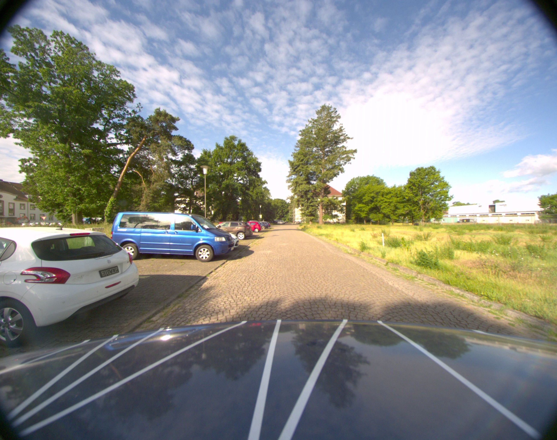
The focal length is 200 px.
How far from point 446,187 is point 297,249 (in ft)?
119

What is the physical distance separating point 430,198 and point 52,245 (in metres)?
43.1

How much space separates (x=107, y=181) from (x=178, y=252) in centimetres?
3162

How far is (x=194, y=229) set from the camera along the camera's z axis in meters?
7.53

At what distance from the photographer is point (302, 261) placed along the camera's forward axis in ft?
25.8

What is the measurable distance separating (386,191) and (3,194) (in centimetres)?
12291

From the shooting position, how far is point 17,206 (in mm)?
70819

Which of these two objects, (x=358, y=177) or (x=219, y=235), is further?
(x=358, y=177)

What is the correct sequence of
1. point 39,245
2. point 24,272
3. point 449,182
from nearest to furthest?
point 24,272, point 39,245, point 449,182

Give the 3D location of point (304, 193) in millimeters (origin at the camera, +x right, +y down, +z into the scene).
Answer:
(5864, -6889, 46689)

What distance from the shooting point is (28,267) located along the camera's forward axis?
2.57m

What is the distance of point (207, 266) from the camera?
755 centimetres

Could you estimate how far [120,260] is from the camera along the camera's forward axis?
376 centimetres

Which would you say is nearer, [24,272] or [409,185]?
[24,272]

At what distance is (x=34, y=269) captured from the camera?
2572 millimetres

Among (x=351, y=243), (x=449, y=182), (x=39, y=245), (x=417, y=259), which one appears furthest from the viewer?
(x=449, y=182)

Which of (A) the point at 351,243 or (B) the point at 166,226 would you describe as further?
(A) the point at 351,243

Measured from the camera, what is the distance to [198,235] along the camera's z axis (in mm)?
7643

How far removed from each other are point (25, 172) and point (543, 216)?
6495 inches

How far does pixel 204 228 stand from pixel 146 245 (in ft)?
7.23

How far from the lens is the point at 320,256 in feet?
29.6

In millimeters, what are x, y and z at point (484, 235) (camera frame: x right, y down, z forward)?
(20254, 1296, 19325)

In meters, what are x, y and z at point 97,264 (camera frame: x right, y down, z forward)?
(-2.96, 0.69, 3.17)
